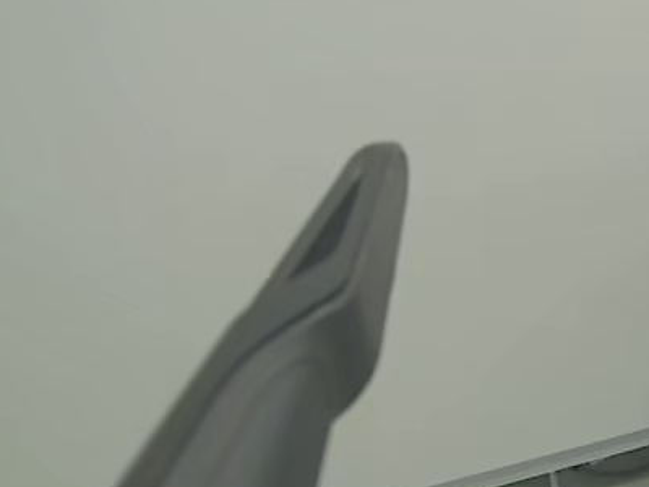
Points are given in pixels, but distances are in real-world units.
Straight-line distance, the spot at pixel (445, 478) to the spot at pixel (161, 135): 15.4 inches.
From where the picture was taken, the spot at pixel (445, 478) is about 29.6 inches away.
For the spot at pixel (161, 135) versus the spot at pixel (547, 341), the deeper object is the spot at pixel (547, 341).
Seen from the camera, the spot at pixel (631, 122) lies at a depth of 24.0 inches.
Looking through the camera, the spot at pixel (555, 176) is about 24.7 inches away.
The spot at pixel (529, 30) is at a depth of 22.6 inches.
